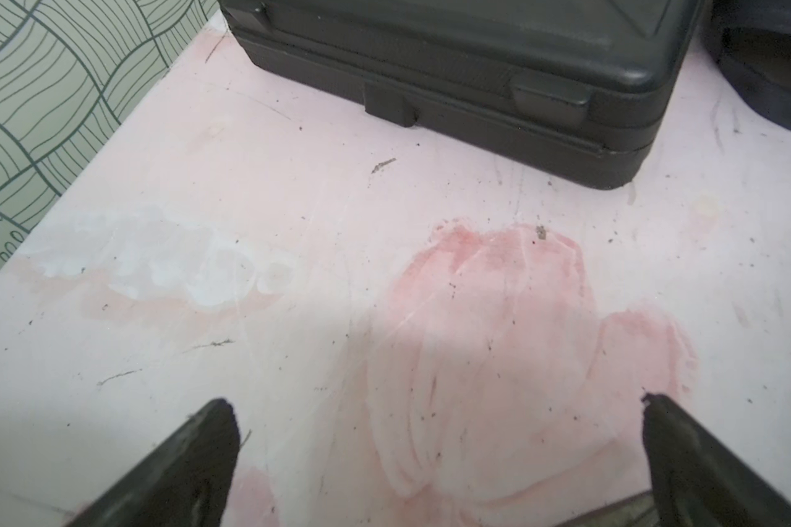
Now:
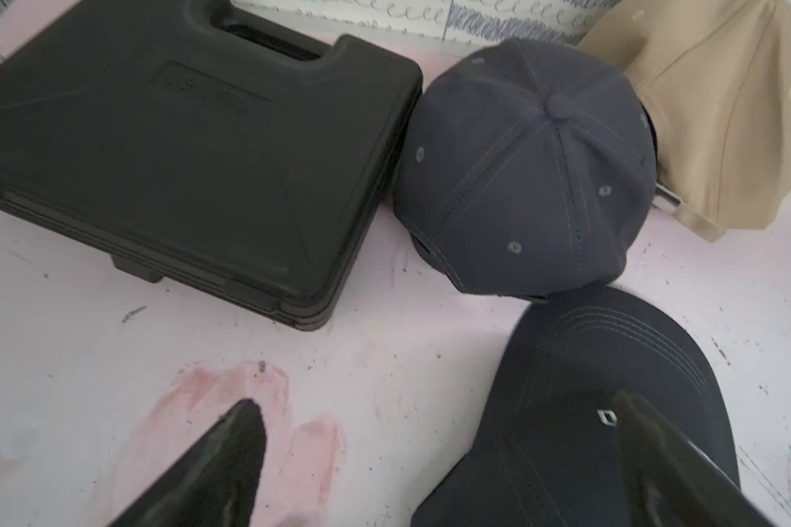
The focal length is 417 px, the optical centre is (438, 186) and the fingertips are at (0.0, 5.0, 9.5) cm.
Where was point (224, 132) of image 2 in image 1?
out of view
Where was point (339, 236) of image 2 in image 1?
[675, 7]
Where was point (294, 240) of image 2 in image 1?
[607, 12]
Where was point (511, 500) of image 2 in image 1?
out of view
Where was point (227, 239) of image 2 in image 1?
[513, 18]
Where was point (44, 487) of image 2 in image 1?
[296, 329]
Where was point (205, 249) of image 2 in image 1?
[485, 29]
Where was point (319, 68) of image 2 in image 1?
out of view
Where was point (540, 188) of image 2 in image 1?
out of view
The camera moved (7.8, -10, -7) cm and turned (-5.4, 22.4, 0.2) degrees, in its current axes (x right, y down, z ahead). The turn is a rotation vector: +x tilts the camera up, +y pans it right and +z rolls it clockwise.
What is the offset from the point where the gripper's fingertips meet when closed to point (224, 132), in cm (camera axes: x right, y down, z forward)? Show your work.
Same point in image 1: out of view, so can't triangulate
Depth by eye ≈ 24.8 cm
Right of the camera ≈ -12.7 cm
Down from the camera ≈ -3.0 cm
Offset = (right, down, depth) − fingertips = (-12.7, -3.0, 24.8) − (0.0, 5.0, 9.5) = (-12.7, -8.0, 15.3) cm
If I closed now, would that point be between the fingertips? no
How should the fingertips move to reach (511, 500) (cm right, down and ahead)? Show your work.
Same point in image 1: out of view, so can't triangulate
Depth by eye ≈ 17.9 cm
Right of the camera ≈ 3.1 cm
Down from the camera ≈ 12.7 cm
Offset = (right, down, depth) − fingertips = (3.1, 12.7, 17.9) − (0.0, 5.0, 9.5) = (3.1, 7.7, 8.4) cm
If I closed now, would that point be between the fingertips? no
